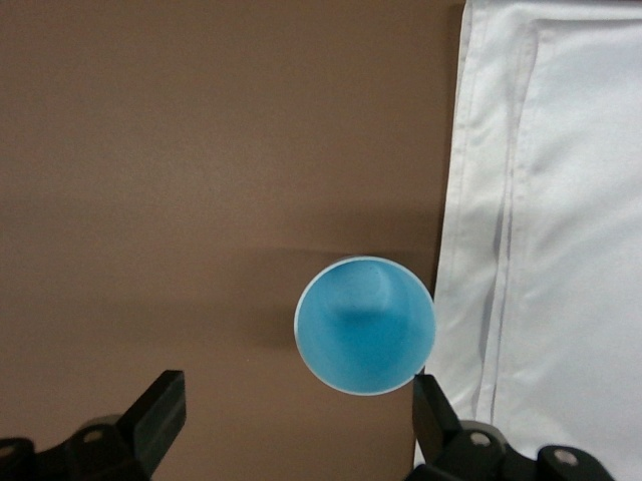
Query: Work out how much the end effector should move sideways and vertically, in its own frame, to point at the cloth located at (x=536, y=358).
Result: 6.6 inches to the right, 1.3 inches down.
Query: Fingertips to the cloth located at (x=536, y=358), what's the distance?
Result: Roughly 8.3 inches.
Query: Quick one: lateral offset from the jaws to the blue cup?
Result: 1.6 inches to the right.
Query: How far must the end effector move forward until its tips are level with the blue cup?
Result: Roughly 4.9 inches.
